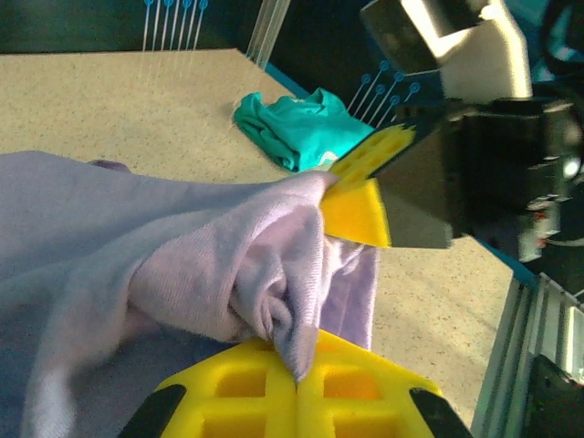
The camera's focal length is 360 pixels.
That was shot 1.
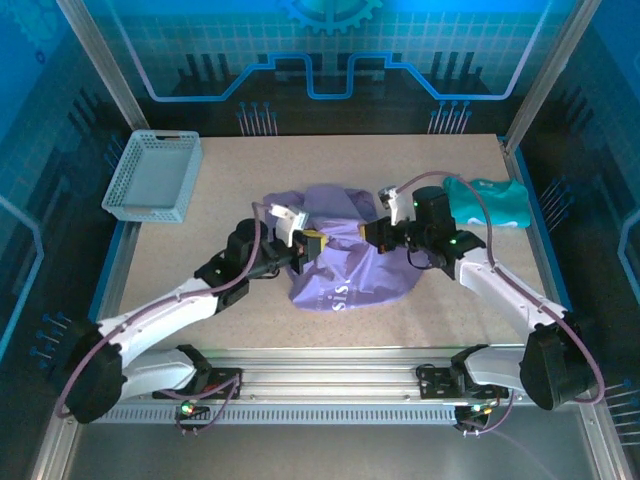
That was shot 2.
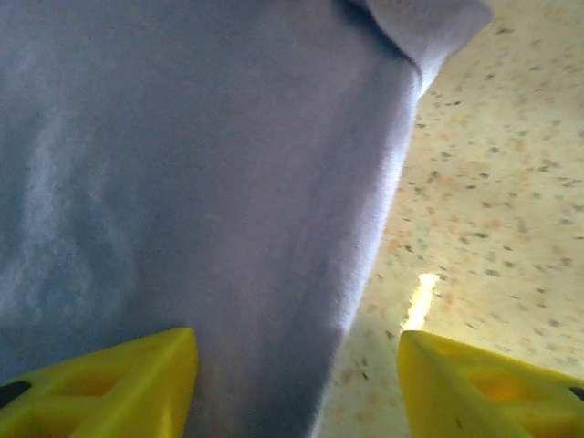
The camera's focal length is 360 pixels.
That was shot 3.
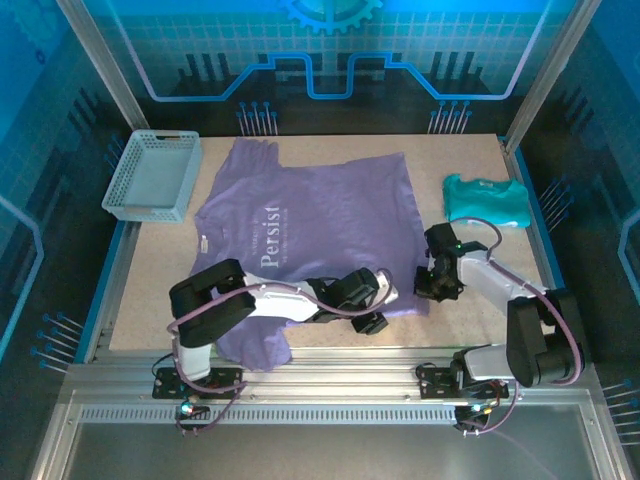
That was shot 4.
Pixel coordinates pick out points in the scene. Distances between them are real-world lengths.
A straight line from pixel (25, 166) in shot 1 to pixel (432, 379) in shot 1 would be 16.4 inches long.
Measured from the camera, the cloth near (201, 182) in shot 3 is 4.2 inches away.
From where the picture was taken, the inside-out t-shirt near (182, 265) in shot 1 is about 3.4 inches away.
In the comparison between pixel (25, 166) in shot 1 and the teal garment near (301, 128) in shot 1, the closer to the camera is pixel (25, 166) in shot 1.
